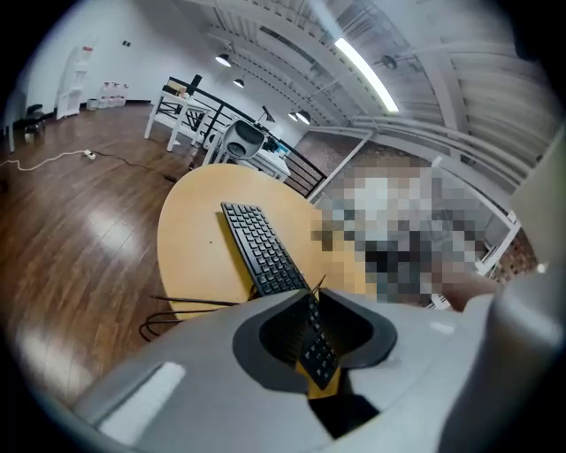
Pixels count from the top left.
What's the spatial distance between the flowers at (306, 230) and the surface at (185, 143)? The camera can't see the flowers from here.
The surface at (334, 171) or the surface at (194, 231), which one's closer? The surface at (194, 231).
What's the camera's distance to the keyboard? 30.7 cm.
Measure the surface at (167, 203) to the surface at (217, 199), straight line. 13.8 cm.
